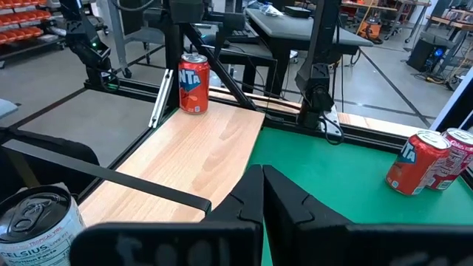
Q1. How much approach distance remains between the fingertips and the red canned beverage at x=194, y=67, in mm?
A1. About 402 millimetres.

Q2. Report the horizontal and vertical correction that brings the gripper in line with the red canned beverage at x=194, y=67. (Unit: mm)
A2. 102 millimetres to the left, then 13 millimetres up.

